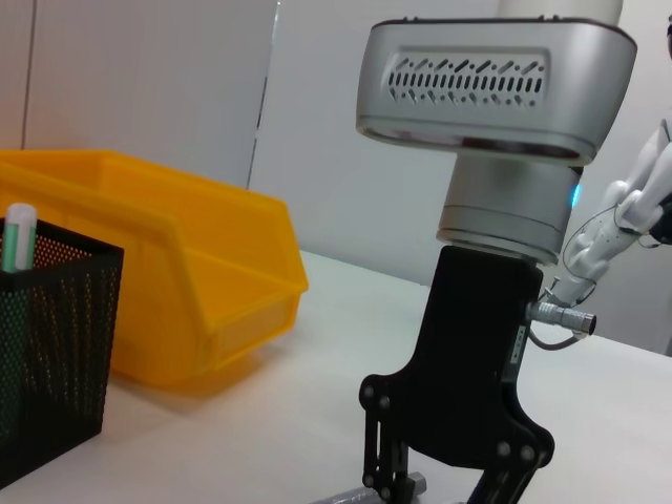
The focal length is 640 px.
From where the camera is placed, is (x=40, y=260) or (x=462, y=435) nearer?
(x=462, y=435)

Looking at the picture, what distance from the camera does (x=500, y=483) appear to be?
0.839 ft

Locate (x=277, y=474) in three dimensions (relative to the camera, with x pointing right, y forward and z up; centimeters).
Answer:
(-2.9, 36.3, -12.4)

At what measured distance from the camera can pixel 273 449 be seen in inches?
15.19

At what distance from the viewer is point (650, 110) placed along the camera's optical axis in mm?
2297

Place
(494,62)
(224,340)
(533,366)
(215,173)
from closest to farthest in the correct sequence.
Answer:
(494,62) < (224,340) < (533,366) < (215,173)

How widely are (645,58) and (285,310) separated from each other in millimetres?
2250

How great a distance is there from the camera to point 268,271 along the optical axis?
508 mm

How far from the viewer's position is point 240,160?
844mm

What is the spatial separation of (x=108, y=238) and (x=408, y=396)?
231mm

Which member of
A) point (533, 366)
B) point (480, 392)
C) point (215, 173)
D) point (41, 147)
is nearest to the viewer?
point (480, 392)

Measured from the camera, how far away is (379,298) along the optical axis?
2.351 feet

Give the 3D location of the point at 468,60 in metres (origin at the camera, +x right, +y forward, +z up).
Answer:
(0.049, 0.226, 0.068)

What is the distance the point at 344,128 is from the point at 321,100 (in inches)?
1.87

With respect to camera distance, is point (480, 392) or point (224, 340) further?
point (224, 340)

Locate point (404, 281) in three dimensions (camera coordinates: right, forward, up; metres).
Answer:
(0.096, 0.806, -0.034)

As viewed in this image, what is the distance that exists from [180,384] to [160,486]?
0.365 ft

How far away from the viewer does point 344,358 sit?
0.536m

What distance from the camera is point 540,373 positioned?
595 millimetres

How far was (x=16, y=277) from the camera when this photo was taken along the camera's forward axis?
277 millimetres

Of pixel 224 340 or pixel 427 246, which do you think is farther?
pixel 427 246

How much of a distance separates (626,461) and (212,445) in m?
0.297

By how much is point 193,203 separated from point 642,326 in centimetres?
229.4
